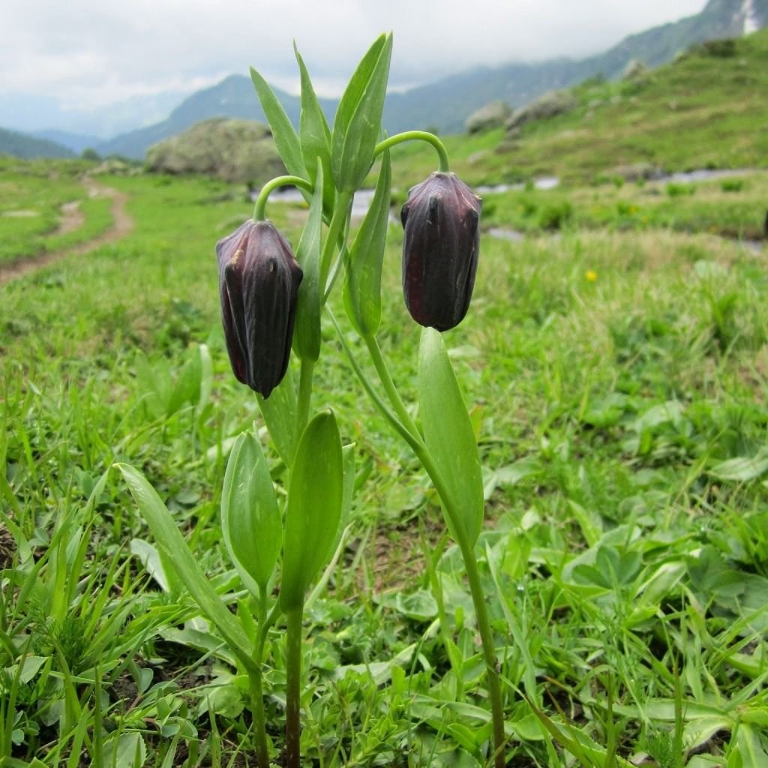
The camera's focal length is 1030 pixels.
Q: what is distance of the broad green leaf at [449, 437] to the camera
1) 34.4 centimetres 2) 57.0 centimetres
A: 1) 34.4 centimetres
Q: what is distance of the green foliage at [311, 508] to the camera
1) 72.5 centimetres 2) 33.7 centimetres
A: 2) 33.7 centimetres
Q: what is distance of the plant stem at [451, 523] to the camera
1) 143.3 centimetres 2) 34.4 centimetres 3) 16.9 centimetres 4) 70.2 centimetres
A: 2) 34.4 centimetres
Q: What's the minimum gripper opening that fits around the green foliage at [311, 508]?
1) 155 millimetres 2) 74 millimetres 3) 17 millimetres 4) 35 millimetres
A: 3) 17 millimetres
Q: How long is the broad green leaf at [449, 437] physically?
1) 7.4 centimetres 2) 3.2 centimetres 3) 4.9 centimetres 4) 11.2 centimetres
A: 1) 7.4 centimetres
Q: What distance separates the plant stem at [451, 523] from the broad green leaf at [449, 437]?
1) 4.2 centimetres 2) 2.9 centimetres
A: 2) 2.9 centimetres
